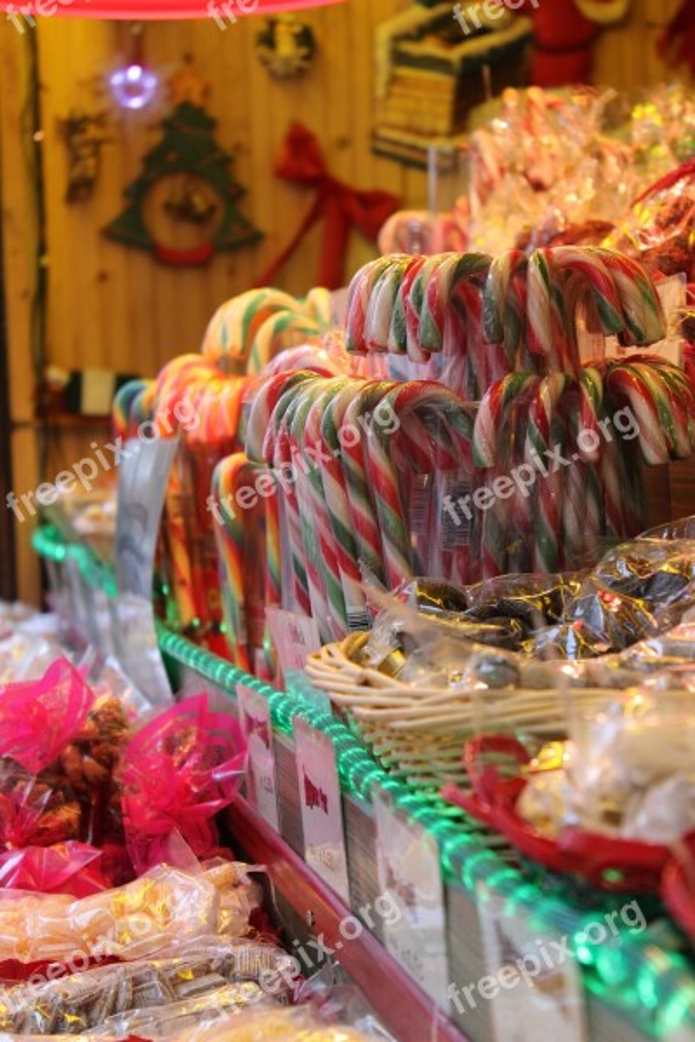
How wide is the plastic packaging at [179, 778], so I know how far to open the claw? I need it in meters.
approximately 0.09 meters
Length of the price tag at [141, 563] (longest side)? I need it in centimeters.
approximately 23 centimeters
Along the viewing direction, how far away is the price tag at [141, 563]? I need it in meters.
approximately 1.88 meters
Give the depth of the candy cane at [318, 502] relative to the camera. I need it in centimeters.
approximately 141 centimeters
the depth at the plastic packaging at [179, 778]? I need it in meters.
approximately 1.52 meters
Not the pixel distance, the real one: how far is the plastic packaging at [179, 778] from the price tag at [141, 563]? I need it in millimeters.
approximately 399 millimeters
